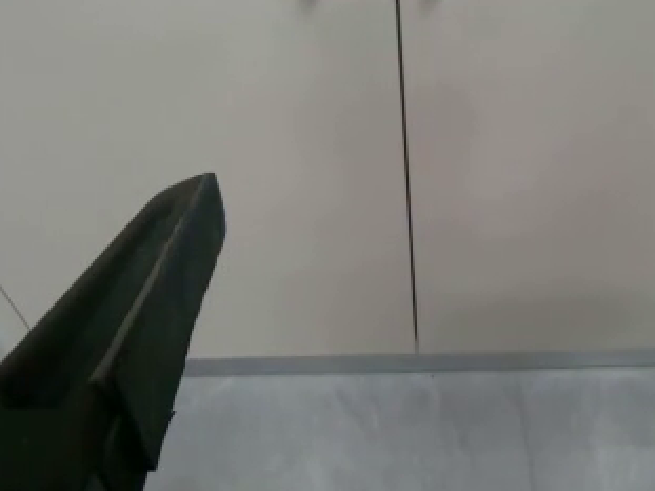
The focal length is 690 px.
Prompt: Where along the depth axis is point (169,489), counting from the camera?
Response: 29.7 inches

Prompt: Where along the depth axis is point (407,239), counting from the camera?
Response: 23.2 inches

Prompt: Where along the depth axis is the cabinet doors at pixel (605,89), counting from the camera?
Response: 18.3 inches

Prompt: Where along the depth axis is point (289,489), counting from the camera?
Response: 29.0 inches

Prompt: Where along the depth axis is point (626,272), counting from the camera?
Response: 23.6 inches

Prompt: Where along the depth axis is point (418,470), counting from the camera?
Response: 28.7 inches

